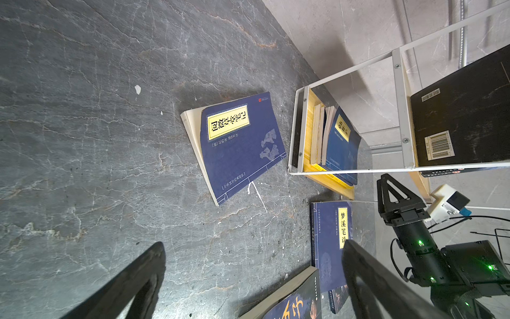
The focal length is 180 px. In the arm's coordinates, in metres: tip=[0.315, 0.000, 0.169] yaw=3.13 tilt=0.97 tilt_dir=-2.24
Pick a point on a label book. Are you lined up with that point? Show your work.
Label book: pixel (294, 301)
Going straight down, the gripper lands at: (161, 225)
Error right in the picture ≈ 0.239 m
Error up in the picture ≈ -0.141 m
Picture right, in the arm's axes = (cos(yaw), sin(yaw)) = (cos(3.13), sin(3.13)) = (-1.000, 0.012)
Picture up, in the arm's axes = (-sin(yaw), cos(yaw)) = (-0.012, -1.000)
Move = error right × picture right + error up × picture up = 0.239 × (-1.000, 0.012) + (-0.141) × (-0.012, -1.000) = (-0.237, 0.144) m
Goal = tip + move = (0.315, 0.000) + (-0.237, 0.144) = (0.078, 0.144) m
Length of the move = √((-0.237)² + 0.144²) = 0.277 m
Lined up (within 0.02 m)? 0.277 ≥ 0.02, so no
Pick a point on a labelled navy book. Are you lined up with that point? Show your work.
Labelled navy book: pixel (232, 131)
Going straight down, the gripper lands at: (161, 225)
Error right in the picture ≈ 0.084 m
Error up in the picture ≈ 0.124 m
Picture right, in the arm's axes = (cos(yaw), sin(yaw)) = (cos(3.13), sin(3.13)) = (-1.000, 0.012)
Picture up, in the arm's axes = (-sin(yaw), cos(yaw)) = (-0.012, -1.000)
Move = error right × picture right + error up × picture up = 0.084 × (-1.000, 0.012) + 0.124 × (-0.012, -1.000) = (-0.085, -0.123) m
Goal = tip + move = (0.315, 0.000) + (-0.085, -0.123) = (0.230, -0.123) m
Length of the move = √((-0.085)² + (-0.123)²) = 0.150 m
Lined up (within 0.02 m)? 0.150 ≥ 0.02, so no
